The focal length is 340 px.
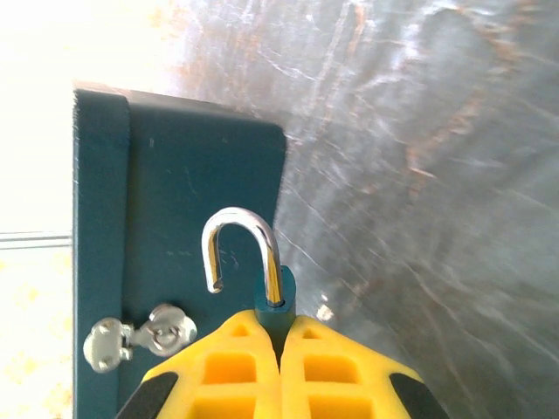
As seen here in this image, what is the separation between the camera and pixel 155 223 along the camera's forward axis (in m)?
0.12

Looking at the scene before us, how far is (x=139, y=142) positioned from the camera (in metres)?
0.11

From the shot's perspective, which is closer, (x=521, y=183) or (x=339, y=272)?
(x=521, y=183)

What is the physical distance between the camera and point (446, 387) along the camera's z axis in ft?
0.26

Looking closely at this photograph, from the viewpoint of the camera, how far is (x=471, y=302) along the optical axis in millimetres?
75

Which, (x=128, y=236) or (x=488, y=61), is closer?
(x=488, y=61)

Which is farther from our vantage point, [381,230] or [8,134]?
[8,134]

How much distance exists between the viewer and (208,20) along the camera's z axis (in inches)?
8.47

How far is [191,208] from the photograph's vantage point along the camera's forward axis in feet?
0.41

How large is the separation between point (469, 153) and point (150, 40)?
1.252ft

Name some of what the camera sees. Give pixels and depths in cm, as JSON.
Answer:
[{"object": "small padlock", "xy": [269, 307], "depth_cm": 8.4}, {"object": "small silver latch", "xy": [140, 336], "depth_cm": 12.9}, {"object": "box", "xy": [183, 192], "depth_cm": 12.1}, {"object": "silver shackle", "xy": [272, 266], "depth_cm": 8.2}]

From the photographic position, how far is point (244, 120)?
0.14m

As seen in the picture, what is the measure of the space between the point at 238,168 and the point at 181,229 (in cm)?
3.1

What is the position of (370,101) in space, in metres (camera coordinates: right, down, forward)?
(0.026, -0.031, 0.100)

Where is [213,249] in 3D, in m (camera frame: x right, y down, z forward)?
(-0.019, 0.012, 0.095)

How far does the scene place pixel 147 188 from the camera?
11.4 cm

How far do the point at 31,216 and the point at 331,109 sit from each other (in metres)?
0.80

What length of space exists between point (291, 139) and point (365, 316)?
0.07m
